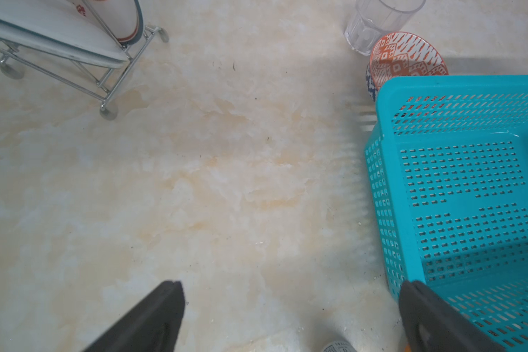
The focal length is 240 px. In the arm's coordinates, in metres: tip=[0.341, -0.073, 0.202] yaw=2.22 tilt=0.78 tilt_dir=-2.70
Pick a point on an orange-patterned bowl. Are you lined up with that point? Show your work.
Orange-patterned bowl: pixel (406, 54)
Going straight down, the gripper lands at: (252, 246)
Error right in the image ≈ 0.203 m
Error up in the image ≈ 0.235 m
Image right, in the arm's axes = (cos(yaw), sin(yaw)) = (cos(2.22), sin(2.22)) = (-0.605, 0.797)
Image up, in the arm's axes = (-sin(yaw), cos(yaw)) = (-0.797, -0.605)
Move = error right × image right + error up × image up = 0.203 × (-0.605, 0.797) + 0.235 × (-0.797, -0.605) = (-0.310, 0.020) m
Target = tip + move = (0.341, -0.073) + (-0.310, 0.020) = (0.031, -0.053) m
Distance to move = √((-0.310)² + 0.020²) = 0.311 m
Lined up (within 0.02 m)? 0.311 ≥ 0.02, so no
